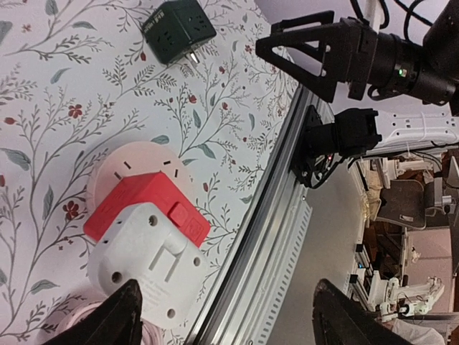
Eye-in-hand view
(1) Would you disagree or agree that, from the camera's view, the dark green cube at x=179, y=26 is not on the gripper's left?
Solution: Disagree
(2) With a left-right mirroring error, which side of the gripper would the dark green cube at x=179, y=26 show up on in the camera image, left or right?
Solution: Right
